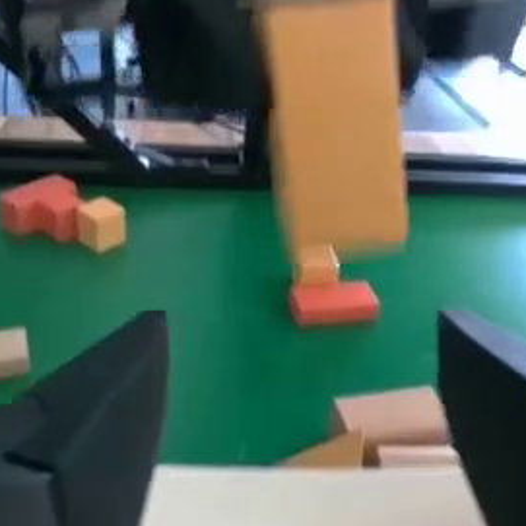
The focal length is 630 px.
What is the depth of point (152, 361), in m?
0.089
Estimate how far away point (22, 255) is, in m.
0.499
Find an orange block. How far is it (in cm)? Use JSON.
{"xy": [327, 305], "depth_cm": 44.8}
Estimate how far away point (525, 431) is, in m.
0.079
